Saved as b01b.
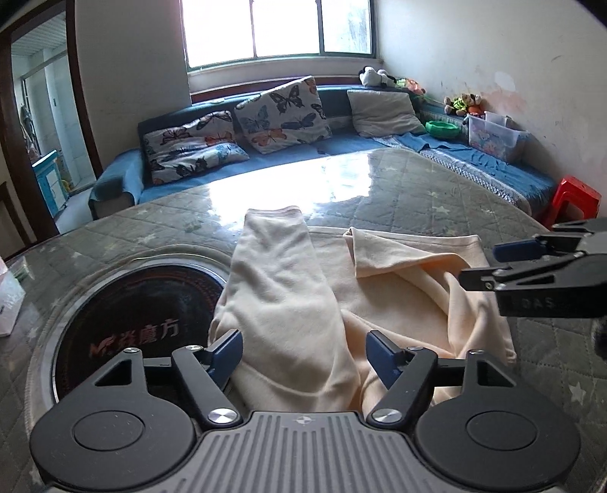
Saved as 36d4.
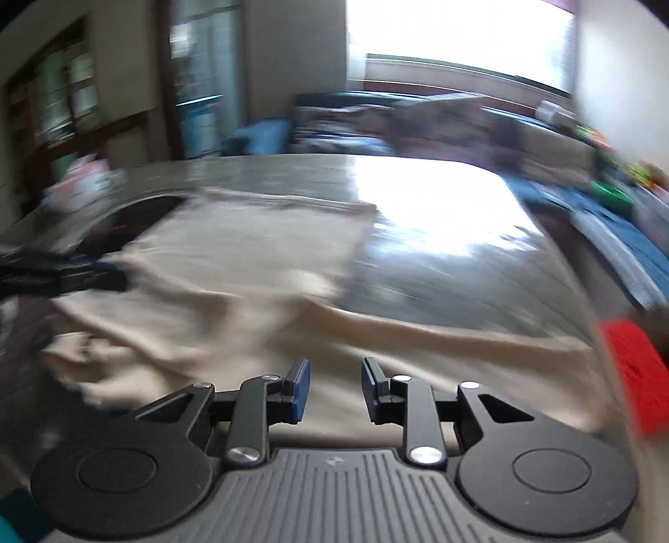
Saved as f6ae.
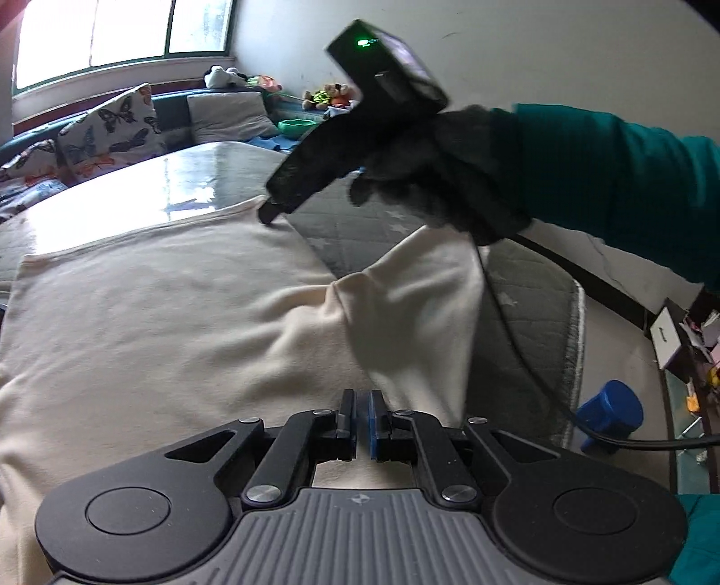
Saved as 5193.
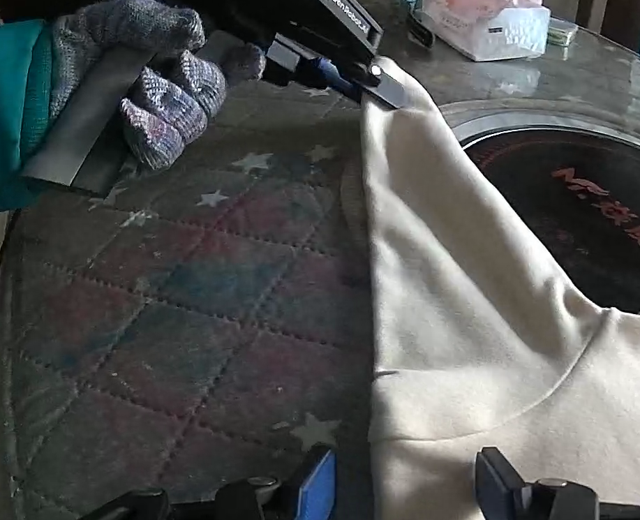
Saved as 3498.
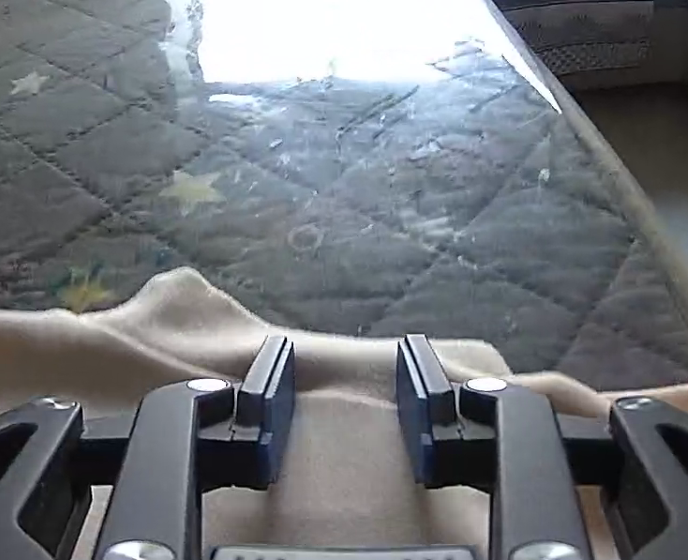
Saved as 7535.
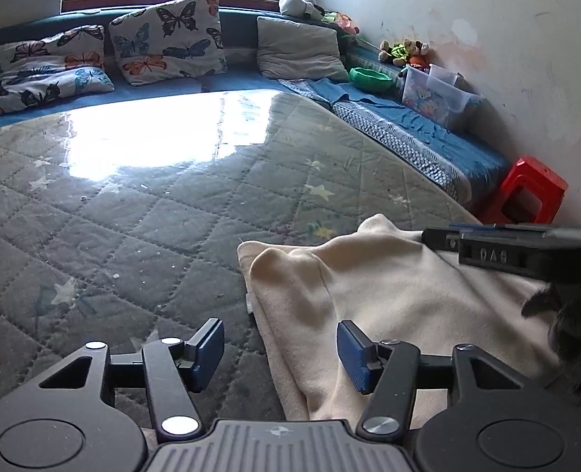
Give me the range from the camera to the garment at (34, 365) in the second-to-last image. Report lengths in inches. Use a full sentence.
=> The camera sees the garment at (34, 365) in the second-to-last image at a depth of 6.1 inches.
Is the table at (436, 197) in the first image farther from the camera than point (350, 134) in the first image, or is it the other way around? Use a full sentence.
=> Measured from the camera, the farther of the table at (436, 197) in the first image and point (350, 134) in the first image is point (350, 134) in the first image.
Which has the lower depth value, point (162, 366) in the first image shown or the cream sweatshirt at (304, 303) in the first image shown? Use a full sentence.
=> Of the two, point (162, 366) in the first image shown and the cream sweatshirt at (304, 303) in the first image shown, the one nearest the camera is point (162, 366) in the first image shown.
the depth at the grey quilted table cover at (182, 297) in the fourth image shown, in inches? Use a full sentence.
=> The grey quilted table cover at (182, 297) in the fourth image shown sits 9.4 inches from the camera.
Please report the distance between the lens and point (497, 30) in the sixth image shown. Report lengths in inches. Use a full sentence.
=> The distance from the camera to point (497, 30) in the sixth image shown is 58.0 inches.
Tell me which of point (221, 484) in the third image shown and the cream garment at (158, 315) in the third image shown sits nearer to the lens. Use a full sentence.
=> For point (221, 484) in the third image shown versus the cream garment at (158, 315) in the third image shown, closer to the camera is point (221, 484) in the third image shown.
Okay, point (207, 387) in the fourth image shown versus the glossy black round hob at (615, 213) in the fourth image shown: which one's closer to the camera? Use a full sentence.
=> Between point (207, 387) in the fourth image shown and the glossy black round hob at (615, 213) in the fourth image shown, the lens is nearest to point (207, 387) in the fourth image shown.
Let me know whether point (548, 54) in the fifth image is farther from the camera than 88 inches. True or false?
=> false
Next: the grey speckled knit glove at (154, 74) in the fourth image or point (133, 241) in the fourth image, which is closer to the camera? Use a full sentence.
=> Of the grey speckled knit glove at (154, 74) in the fourth image and point (133, 241) in the fourth image, the camera is closer to the grey speckled knit glove at (154, 74) in the fourth image.
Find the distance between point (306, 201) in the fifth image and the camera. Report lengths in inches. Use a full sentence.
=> The depth of point (306, 201) in the fifth image is 10.0 inches.
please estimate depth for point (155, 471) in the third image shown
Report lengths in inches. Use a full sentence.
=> In camera coordinates, point (155, 471) in the third image shown has a depth of 2.4 inches.
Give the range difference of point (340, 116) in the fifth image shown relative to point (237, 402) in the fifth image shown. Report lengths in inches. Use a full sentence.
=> Taking point (237, 402) in the fifth image shown as the reference, point (340, 116) in the fifth image shown is farther away by 7.6 inches.
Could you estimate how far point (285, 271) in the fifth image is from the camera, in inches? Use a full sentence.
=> The z-distance from the camera to point (285, 271) in the fifth image is 9.0 inches.
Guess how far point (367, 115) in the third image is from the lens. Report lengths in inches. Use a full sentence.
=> Looking through the camera, point (367, 115) in the third image is about 7.2 inches away.
